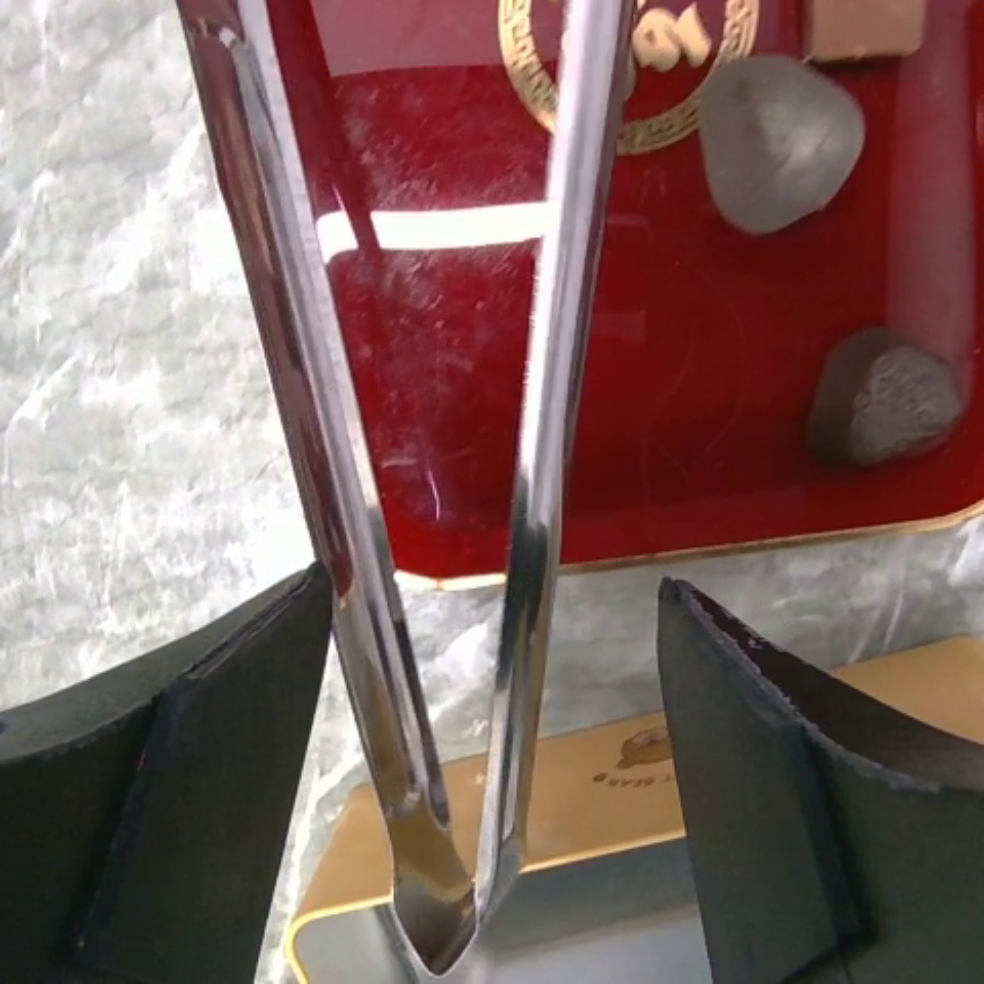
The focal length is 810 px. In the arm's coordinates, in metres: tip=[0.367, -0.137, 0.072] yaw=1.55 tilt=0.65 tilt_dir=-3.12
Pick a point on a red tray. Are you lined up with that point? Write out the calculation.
Red tray: pixel (419, 97)
Spot straight below the gripper: (511, 513)
Gap right in the image ≈ -0.021 m
Gap up in the image ≈ 0.098 m
Image right, in the arm's axes = (cos(yaw), sin(yaw)) = (cos(1.55), sin(1.55)) = (0.021, 1.000)
Image up, in the arm's axes = (-sin(yaw), cos(yaw)) = (-1.000, 0.021)
Move = gap right · image right + gap up · image up = -0.021 · (0.021, 1.000) + 0.098 · (-1.000, 0.021) = (-0.098, -0.019) m
Goal = tip + move = (0.367, -0.137) + (-0.098, -0.019) = (0.269, -0.156) m
Length of the move = √((-0.098)² + (-0.019)²) = 0.100 m
Lined up (within 0.02 m)? 0.100 ≥ 0.02, so no
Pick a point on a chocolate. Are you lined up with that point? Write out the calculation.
Chocolate: pixel (888, 400)
Spot straight below the gripper: (511, 513)
Gap right in the image ≈ 0.084 m
Gap up in the image ≈ 0.032 m
Image right, in the arm's axes = (cos(yaw), sin(yaw)) = (cos(1.55), sin(1.55)) = (0.021, 1.000)
Image up, in the arm's axes = (-sin(yaw), cos(yaw)) = (-1.000, 0.021)
Move = gap right · image right + gap up · image up = 0.084 · (0.021, 1.000) + 0.032 · (-1.000, 0.021) = (-0.030, 0.085) m
Goal = tip + move = (0.367, -0.137) + (-0.030, 0.085) = (0.337, -0.052) m
Length of the move = √((-0.030)² + 0.085²) = 0.090 m
Lined up (within 0.02 m)? 0.090 ≥ 0.02, so no
